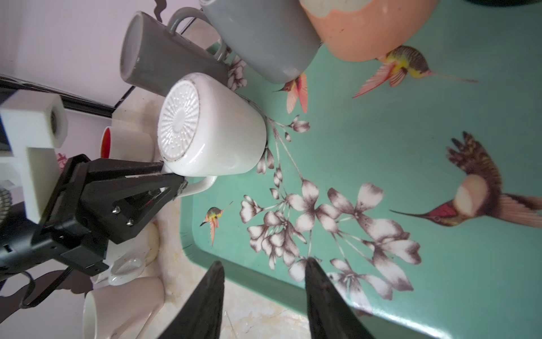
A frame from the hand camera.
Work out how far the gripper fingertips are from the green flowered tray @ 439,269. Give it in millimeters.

127

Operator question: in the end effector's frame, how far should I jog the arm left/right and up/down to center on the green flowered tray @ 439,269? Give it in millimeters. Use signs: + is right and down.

(121, 32)

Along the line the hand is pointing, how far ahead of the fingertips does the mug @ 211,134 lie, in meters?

0.097

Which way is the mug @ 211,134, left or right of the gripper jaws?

left

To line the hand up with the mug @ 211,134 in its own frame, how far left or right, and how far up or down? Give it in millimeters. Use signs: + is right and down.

(-47, -34)

